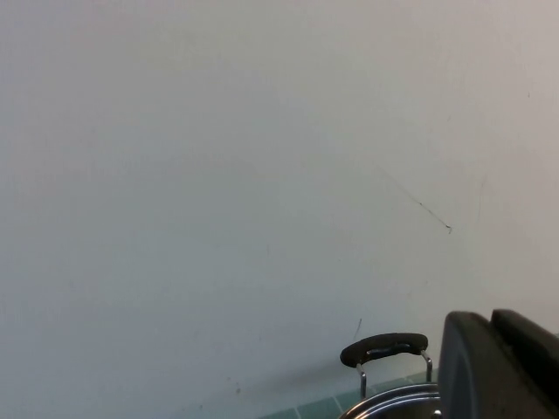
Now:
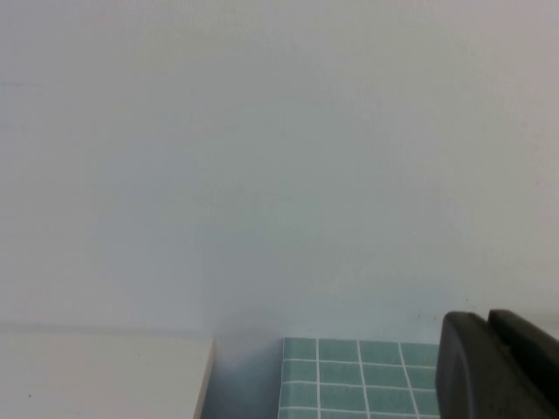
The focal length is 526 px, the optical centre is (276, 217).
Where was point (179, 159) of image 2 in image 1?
out of view
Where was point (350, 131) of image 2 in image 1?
[49, 246]
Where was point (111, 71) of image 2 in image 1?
out of view
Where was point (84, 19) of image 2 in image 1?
out of view
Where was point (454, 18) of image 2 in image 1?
[139, 110]
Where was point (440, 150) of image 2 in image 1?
[163, 246]
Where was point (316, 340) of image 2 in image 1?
out of view
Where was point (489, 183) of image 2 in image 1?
[223, 268]
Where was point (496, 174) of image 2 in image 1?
[228, 257]
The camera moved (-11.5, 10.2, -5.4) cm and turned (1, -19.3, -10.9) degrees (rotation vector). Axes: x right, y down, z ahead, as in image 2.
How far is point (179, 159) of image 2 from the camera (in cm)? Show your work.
In image 1: out of view, so can't triangulate
Estimated depth ≈ 57.9 cm
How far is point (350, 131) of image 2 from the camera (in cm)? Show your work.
In image 1: (49, 246)
Lens distortion: small
With the camera's turn undone = (49, 246) rotated by (-1, 19.3, 10.9) degrees = (236, 229)
Disparity in x = 236 - 350 = -114 px
Pixels from centre = 236 - 276 = -40 px
Depth = (focal length × move right - pixels from centre × move ahead) / disparity = (526 × (-11.5) - (-40) × (-5.4)) / (-114) = (-6049 - 216) / (-114) = -6265 / (-114) = 55.0 cm
